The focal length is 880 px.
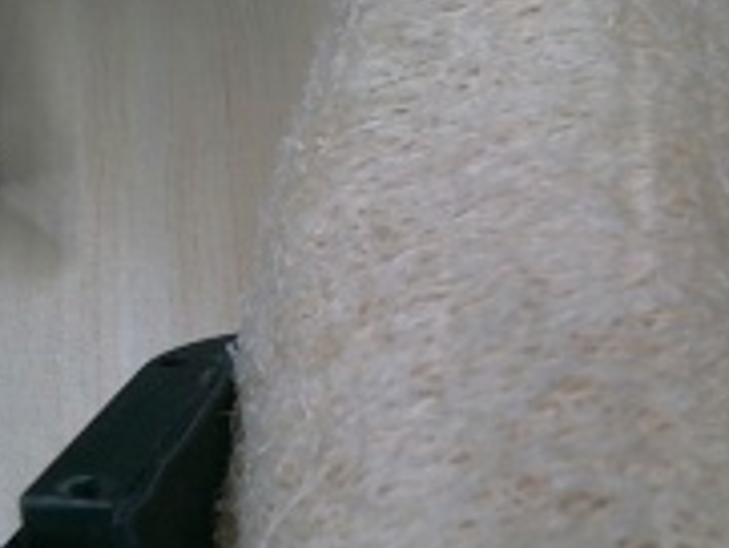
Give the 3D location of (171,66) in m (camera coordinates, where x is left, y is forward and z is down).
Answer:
(0.036, 0.171, -0.039)

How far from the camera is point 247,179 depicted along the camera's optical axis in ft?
0.508

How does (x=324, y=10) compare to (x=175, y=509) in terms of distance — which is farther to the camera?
(x=324, y=10)

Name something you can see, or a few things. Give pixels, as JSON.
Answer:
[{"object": "loofah", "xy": [561, 392]}]

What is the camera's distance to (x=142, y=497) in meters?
0.068

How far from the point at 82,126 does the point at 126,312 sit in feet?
0.138

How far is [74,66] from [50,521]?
0.128 m

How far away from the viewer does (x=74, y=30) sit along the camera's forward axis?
0.181 meters

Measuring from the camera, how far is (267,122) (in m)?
0.160

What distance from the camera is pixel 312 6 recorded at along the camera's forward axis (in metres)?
0.173

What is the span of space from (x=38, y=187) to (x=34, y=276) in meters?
0.019

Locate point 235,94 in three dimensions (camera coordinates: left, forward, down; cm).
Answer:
(2.3, 16.5, -3.2)

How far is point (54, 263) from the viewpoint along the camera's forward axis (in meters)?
0.153

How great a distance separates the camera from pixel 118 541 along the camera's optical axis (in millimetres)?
66

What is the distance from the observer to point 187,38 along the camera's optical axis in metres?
0.175

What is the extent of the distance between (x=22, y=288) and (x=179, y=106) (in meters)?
0.043
